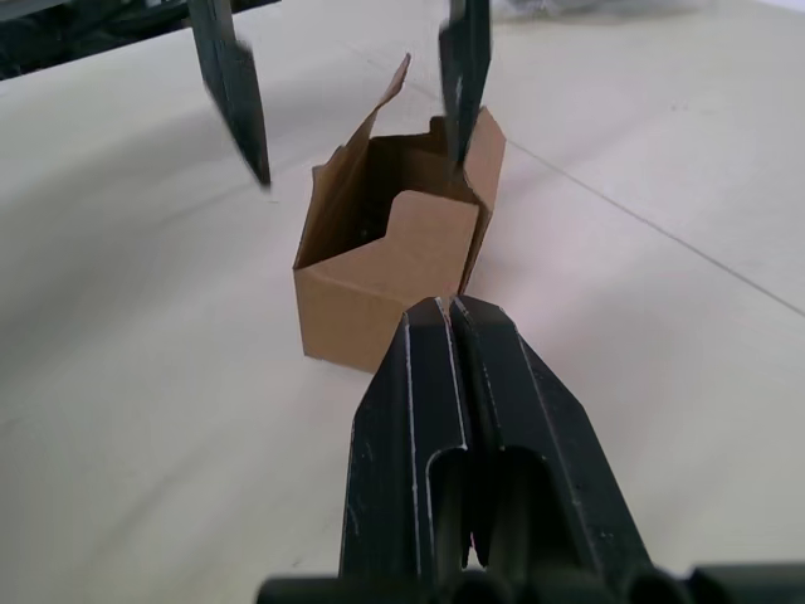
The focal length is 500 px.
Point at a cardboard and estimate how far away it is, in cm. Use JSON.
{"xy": [395, 227], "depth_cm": 19.2}
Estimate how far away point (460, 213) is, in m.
0.19
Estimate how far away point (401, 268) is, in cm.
19.4
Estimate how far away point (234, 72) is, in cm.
14.0
